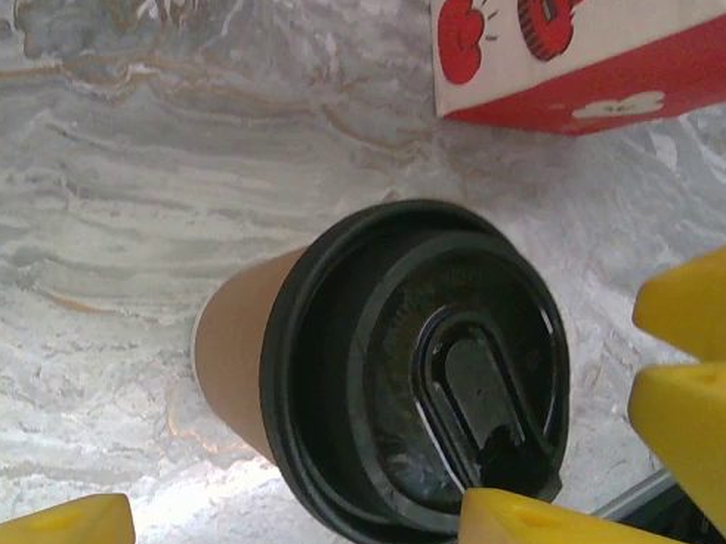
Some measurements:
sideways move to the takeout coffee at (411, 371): 1.0 in right.
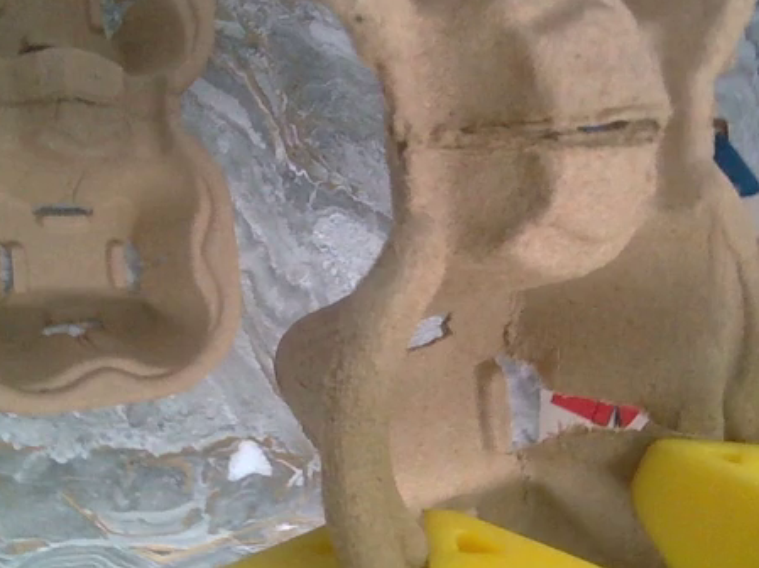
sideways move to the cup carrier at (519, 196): 0.5 in right.
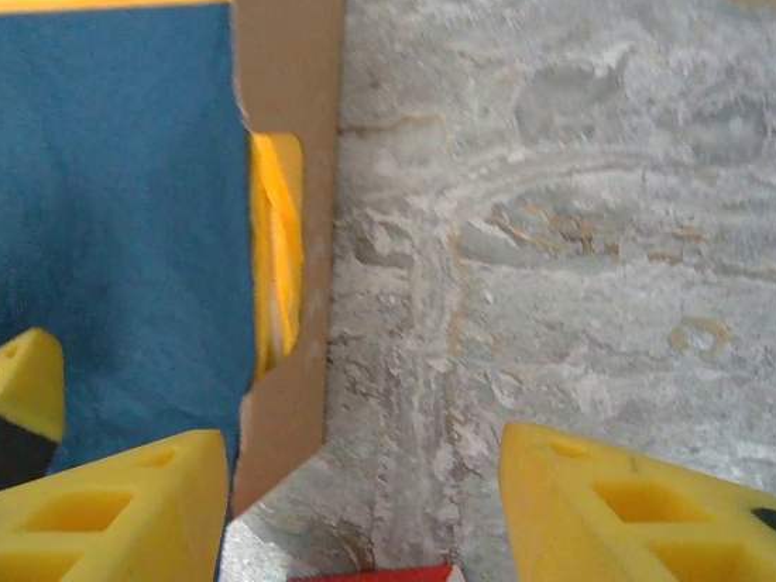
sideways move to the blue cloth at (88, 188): 4.1 in left.
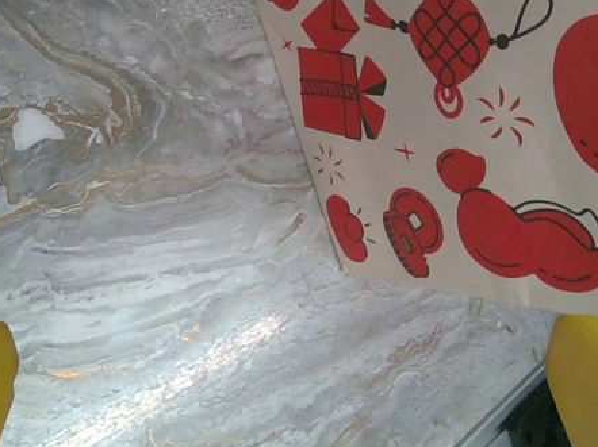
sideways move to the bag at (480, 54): 3.1 in right.
